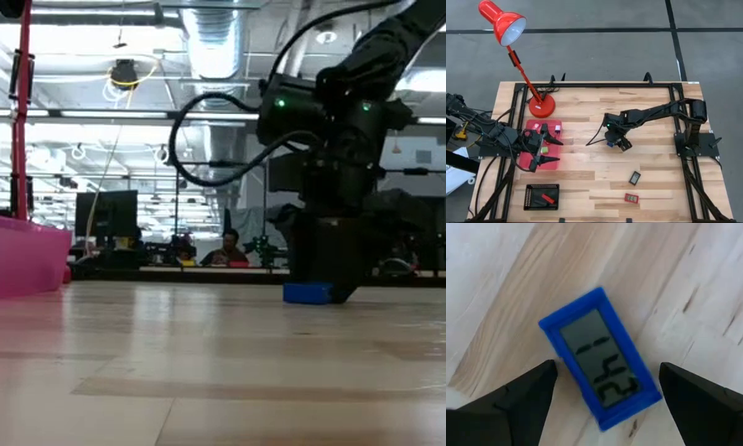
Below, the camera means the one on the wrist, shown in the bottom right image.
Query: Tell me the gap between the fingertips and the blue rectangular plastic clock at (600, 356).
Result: 0.6 inches
